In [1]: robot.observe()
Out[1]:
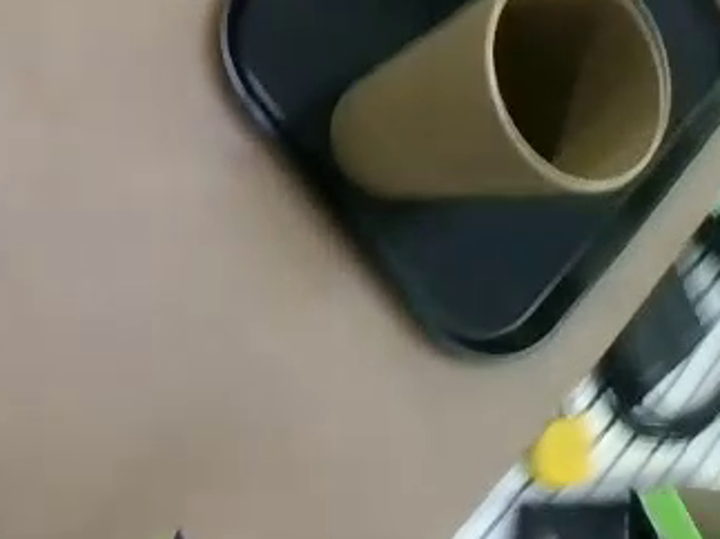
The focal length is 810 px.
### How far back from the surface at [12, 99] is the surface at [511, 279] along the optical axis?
11.6 cm

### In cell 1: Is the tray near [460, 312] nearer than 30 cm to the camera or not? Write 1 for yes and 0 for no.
0

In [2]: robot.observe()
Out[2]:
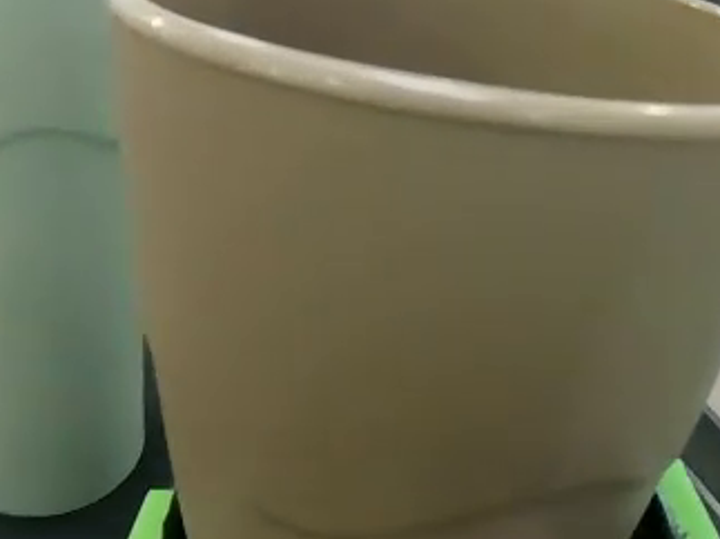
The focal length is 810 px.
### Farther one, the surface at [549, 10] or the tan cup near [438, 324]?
the surface at [549, 10]

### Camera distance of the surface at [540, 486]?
7.4 cm

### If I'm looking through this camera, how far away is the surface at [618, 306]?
6.2 cm

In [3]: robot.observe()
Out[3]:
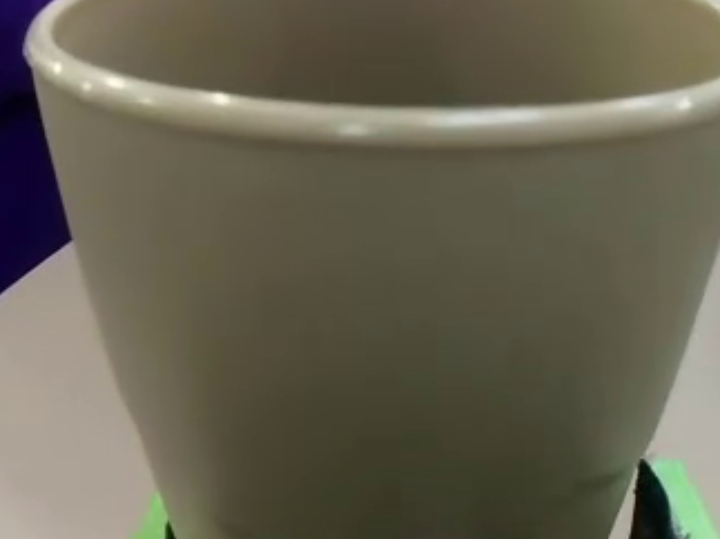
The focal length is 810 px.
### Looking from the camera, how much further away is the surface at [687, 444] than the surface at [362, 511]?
16.9 cm

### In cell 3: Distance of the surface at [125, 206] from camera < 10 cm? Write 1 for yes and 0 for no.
1

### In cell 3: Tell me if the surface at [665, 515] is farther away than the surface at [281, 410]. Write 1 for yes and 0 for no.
1

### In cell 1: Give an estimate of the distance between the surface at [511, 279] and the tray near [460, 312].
3.9 cm

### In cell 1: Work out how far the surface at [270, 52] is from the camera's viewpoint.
38.3 cm

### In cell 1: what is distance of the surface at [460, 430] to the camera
43.4 cm

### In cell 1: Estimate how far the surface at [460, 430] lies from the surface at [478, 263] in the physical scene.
9.2 cm

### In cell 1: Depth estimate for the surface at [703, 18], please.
52.3 cm

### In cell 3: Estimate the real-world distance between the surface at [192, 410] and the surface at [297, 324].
1.9 cm

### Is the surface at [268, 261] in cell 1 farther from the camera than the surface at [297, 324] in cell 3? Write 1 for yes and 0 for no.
1

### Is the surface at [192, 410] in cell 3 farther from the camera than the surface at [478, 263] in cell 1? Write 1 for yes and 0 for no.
0

